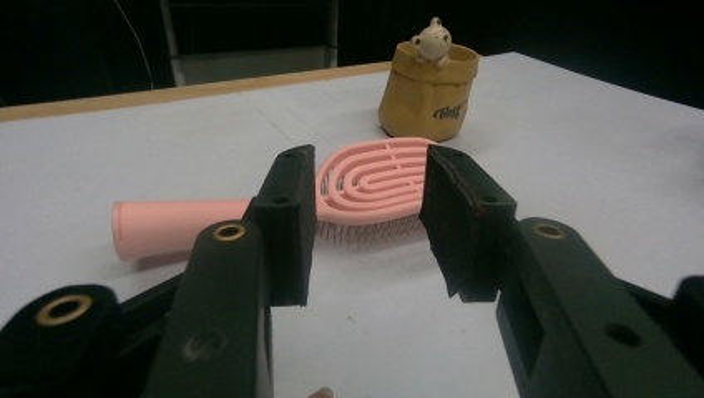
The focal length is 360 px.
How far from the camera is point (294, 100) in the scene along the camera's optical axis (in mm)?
412

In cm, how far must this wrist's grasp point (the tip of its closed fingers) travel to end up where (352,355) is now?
9.5

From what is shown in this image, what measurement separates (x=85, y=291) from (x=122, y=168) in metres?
0.25

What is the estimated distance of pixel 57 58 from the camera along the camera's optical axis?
1.36 metres

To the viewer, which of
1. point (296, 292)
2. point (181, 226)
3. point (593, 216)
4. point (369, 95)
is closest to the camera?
point (296, 292)

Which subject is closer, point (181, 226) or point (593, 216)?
point (181, 226)

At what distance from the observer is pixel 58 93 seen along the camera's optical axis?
4.693 feet

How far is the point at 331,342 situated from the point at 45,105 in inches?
17.11

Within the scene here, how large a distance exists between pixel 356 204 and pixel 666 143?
392mm

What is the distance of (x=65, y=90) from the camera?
1.42 meters

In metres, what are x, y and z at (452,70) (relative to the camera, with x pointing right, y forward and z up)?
(0.084, 0.305, 0.110)

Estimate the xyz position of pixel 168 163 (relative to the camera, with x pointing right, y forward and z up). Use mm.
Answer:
(-145, 284, 29)

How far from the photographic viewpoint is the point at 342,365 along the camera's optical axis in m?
0.16

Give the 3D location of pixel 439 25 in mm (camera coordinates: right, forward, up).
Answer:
(69, 286, 139)

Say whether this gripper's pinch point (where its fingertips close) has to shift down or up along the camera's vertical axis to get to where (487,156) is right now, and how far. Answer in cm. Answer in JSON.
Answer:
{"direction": "up", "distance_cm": 3.5}

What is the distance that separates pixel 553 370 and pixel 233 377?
0.05 meters

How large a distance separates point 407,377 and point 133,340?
0.411 feet

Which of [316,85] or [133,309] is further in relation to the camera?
[316,85]

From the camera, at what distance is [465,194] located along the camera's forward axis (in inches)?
3.29

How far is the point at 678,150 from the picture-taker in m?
0.38

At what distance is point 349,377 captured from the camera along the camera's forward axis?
15.6 centimetres

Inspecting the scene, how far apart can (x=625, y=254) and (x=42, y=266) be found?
0.35 meters

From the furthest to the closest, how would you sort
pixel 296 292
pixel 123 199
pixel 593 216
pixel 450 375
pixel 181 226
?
pixel 593 216, pixel 123 199, pixel 181 226, pixel 450 375, pixel 296 292

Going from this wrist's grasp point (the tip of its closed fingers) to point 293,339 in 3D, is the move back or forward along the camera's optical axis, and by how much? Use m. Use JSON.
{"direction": "forward", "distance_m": 0.061}

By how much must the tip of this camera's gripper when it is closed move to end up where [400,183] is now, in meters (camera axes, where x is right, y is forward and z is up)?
(0.025, 0.118, 0.006)

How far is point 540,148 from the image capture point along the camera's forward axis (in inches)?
13.99

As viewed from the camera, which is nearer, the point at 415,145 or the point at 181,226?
the point at 181,226
